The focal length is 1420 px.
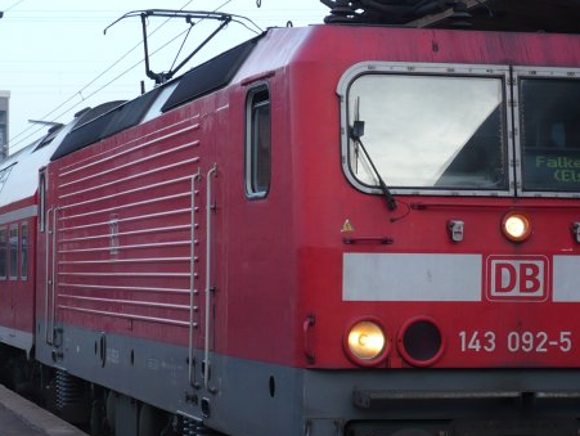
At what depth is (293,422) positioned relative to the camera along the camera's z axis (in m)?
7.55

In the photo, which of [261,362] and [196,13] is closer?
[261,362]

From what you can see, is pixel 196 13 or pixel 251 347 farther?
pixel 196 13

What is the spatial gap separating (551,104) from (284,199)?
64.8 inches

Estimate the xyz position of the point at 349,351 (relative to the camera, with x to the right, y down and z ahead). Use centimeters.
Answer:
(31, 70, 748)

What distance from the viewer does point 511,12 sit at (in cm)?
1344

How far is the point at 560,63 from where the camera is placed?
26.8ft

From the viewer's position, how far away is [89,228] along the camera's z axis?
526 inches

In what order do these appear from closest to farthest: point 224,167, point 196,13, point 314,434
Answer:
point 314,434 → point 224,167 → point 196,13

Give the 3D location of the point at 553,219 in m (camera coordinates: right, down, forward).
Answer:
(1.46, 0.01, 7.90)

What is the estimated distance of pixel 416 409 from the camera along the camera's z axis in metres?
7.60

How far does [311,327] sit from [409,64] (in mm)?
1593

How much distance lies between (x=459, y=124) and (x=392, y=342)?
1.31 meters

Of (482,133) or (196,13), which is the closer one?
(482,133)

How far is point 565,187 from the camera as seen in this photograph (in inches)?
314

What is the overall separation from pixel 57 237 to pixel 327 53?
7.90 metres

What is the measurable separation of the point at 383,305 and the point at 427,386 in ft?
1.64

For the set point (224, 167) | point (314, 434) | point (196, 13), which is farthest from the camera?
point (196, 13)

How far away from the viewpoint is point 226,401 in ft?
28.7

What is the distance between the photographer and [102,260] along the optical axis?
41.5 ft

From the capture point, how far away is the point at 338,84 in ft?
25.5

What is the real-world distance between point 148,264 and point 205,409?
1.89m

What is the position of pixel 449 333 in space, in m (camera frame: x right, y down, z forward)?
(0.86, 0.62, 7.66)
